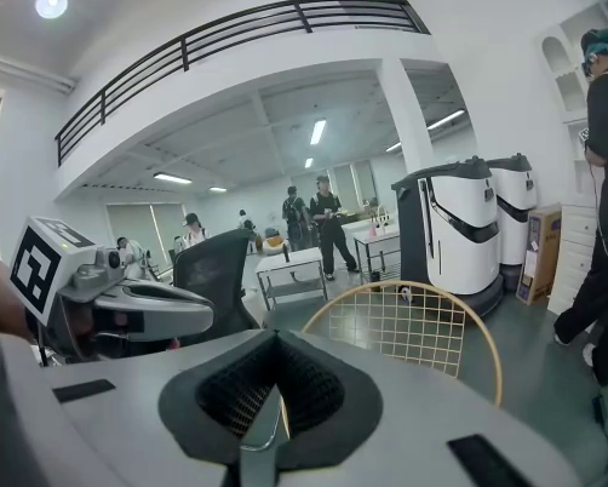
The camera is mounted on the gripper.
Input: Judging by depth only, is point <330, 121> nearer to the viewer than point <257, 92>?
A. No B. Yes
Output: A
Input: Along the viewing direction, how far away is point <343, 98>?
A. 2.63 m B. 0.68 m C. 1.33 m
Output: A
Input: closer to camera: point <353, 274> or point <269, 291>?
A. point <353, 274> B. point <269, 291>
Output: B
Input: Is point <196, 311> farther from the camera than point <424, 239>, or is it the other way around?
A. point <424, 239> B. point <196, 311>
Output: A
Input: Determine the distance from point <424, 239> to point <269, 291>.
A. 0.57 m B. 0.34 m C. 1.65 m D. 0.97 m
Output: C
